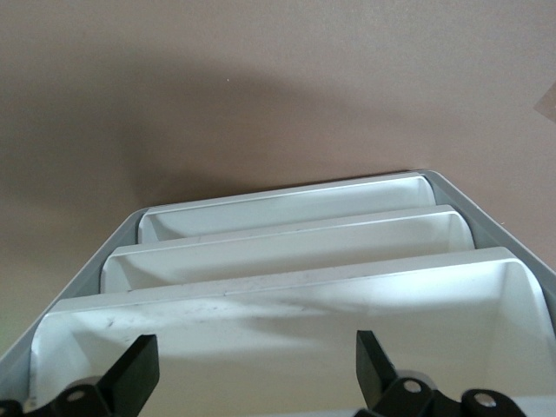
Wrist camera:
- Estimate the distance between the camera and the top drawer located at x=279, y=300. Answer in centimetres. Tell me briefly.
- About 17.8 cm from the camera.
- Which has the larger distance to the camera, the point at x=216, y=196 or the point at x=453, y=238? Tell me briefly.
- The point at x=216, y=196, it's more distant.
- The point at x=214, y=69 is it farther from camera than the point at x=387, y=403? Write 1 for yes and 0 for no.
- 1
